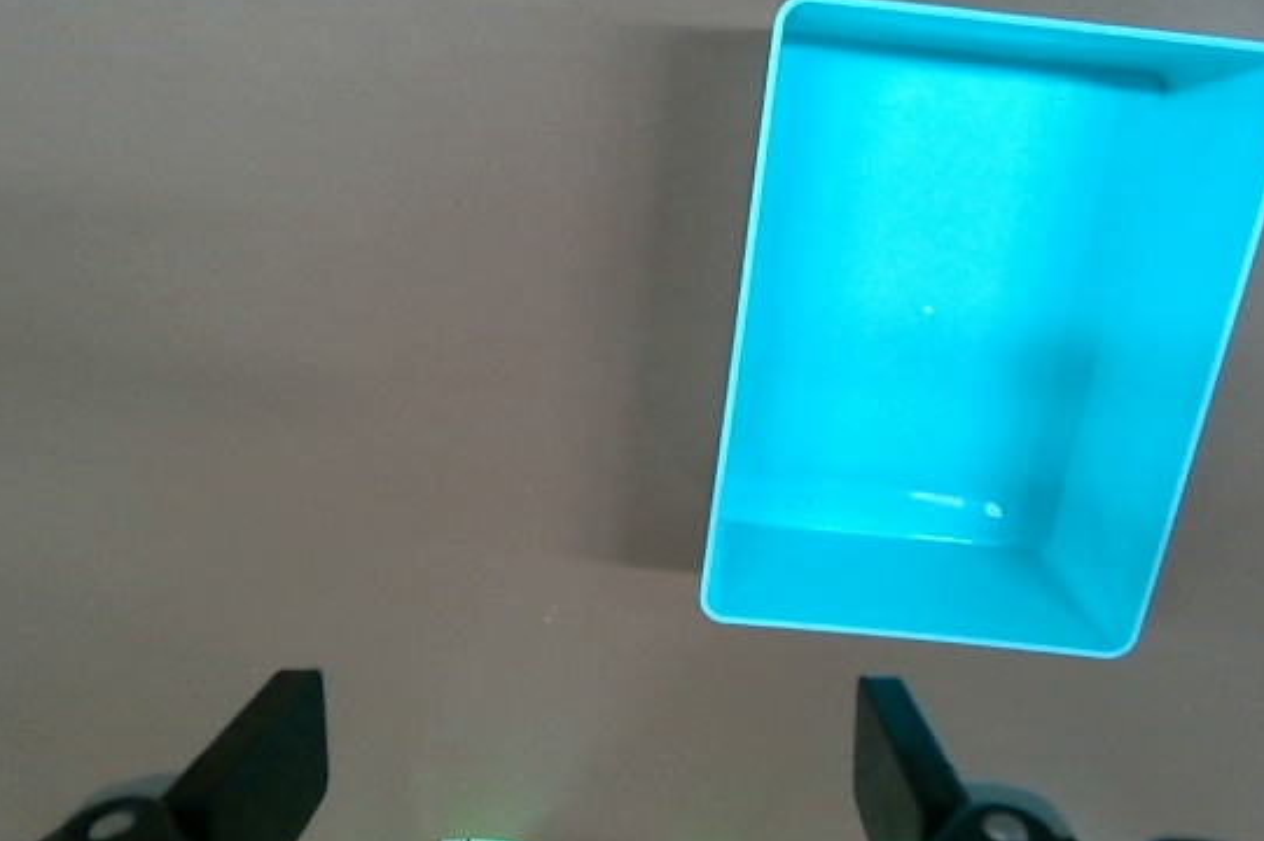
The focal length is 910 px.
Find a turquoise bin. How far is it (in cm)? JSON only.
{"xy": [1010, 209], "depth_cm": 52.2}
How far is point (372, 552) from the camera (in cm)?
59.8
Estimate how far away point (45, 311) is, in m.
0.552
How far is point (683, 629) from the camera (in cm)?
61.1
